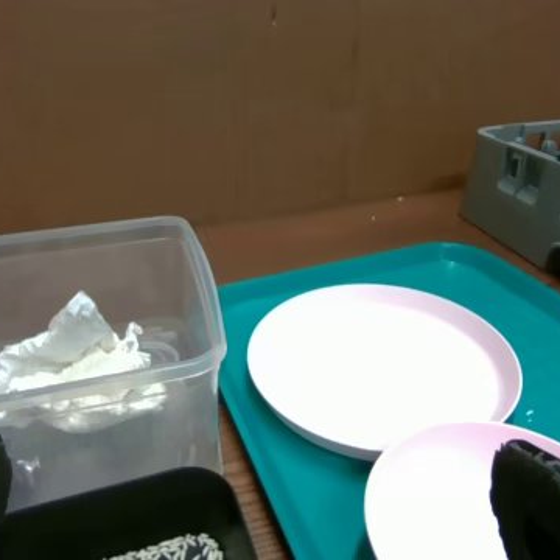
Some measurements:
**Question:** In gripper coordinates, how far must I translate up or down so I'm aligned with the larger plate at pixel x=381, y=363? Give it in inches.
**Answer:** 5.7 down

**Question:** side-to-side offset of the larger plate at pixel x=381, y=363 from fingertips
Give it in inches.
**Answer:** 3.7 to the right

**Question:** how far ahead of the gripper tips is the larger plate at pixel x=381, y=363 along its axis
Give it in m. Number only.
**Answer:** 0.237

